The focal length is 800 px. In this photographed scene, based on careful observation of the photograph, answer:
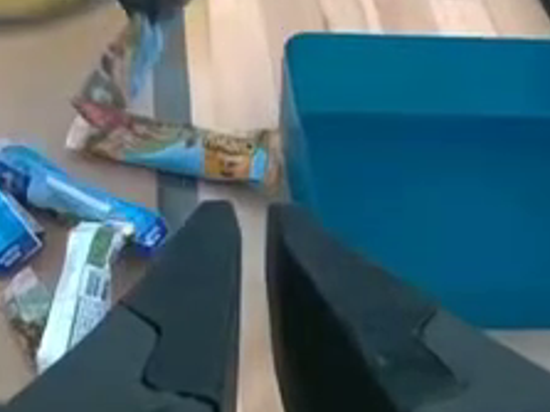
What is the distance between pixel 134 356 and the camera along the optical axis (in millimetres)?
66

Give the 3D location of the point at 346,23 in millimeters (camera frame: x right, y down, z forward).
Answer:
(56, -147, 638)

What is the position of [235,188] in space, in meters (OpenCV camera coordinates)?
(-0.027, -0.012, 0.521)

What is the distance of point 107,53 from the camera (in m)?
0.549

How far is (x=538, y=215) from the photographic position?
55.4cm

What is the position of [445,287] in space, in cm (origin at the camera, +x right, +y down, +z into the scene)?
(8.8, 4.1, 44.6)

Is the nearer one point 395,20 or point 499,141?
point 499,141

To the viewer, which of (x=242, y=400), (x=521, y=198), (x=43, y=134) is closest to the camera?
(x=242, y=400)

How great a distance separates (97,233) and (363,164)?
0.658 feet

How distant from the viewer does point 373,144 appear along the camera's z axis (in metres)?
0.565

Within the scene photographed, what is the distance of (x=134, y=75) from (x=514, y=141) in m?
0.272

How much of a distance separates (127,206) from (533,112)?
0.313 m

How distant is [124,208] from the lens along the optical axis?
458mm

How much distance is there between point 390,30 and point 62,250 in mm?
323

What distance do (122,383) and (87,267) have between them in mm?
370

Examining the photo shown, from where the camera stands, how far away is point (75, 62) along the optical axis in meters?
0.562

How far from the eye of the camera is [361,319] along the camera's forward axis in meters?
0.076

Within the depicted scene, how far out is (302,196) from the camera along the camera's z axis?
484 millimetres

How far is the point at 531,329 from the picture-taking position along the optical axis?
1.642 feet

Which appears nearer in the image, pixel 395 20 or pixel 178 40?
pixel 178 40

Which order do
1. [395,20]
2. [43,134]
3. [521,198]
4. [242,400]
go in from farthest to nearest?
[395,20] > [521,198] > [43,134] > [242,400]

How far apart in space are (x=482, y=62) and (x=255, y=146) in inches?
6.71

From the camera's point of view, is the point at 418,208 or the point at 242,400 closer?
the point at 242,400
